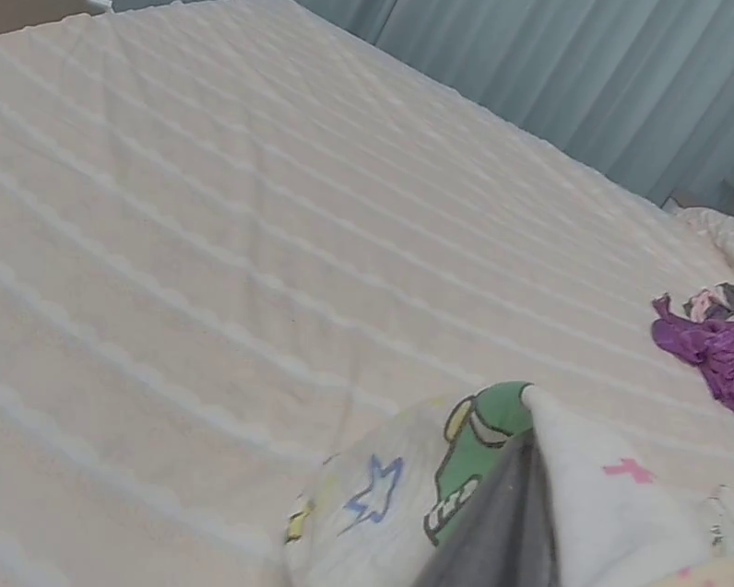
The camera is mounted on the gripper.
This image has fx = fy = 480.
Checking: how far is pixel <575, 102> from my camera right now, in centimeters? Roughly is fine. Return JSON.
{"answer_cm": 148}
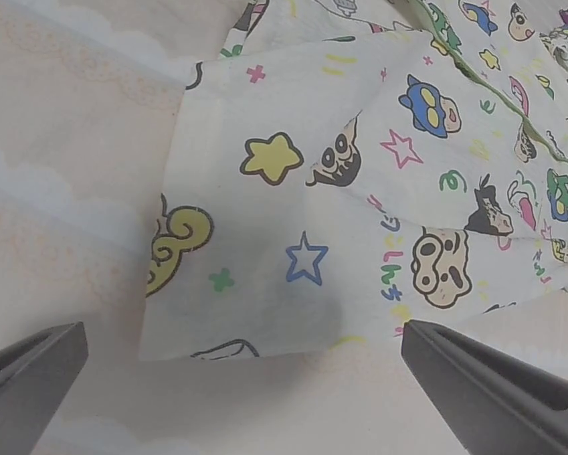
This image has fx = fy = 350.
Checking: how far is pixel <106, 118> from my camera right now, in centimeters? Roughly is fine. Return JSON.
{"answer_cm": 12}
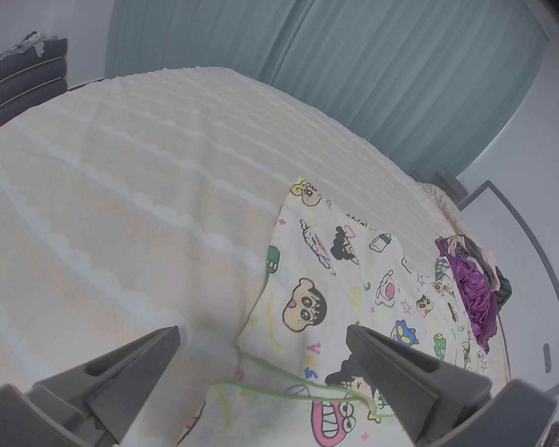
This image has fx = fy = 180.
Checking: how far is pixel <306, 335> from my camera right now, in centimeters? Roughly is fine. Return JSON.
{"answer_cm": 13}
